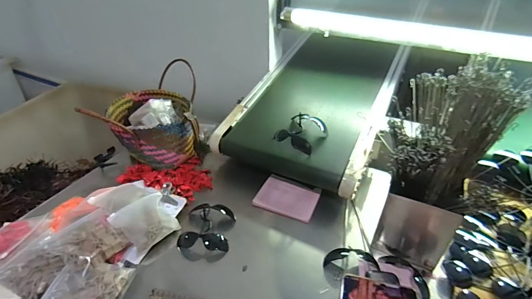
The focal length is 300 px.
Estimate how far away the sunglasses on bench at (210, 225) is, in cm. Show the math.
Edge pixels: (176, 243), (228, 243)
True size ≈ 14.0 cm
Apparent size = 228 - 176 = 52 px
Distance = focal length * true size / apparent size = 300 * 14.0 / 52 = 80.8 cm
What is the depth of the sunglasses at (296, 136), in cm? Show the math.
Edge pixels: (272, 138), (327, 130)
True size ≈ 17.3 cm
Apparent size = sqrt((327 - 272)^2 + (138 - 130)^2) = 56 px
Distance = focal length * true size / apparent size = 300 * 17.3 / 56 = 92.7 cm
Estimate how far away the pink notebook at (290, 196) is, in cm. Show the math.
Edge pixels: (259, 189), (315, 208)
True size ≈ 17.9 cm
Apparent size = sqrt((315 - 259)^2 + (208 - 189)^2) = 59 px
Distance = focal length * true size / apparent size = 300 * 17.9 / 59 = 91.0 cm
